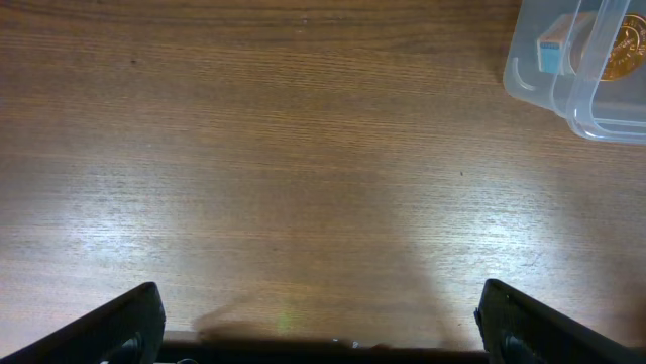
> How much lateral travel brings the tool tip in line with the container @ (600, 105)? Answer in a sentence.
Seen from the wrist camera, the container @ (600, 105) is offset from the fingertips by 22.2 cm right.
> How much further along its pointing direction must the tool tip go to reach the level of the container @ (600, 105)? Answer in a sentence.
In the gripper's forward direction, the gap from the tips to the container @ (600, 105) measures 19.1 cm.
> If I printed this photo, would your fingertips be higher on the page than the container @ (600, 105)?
No.
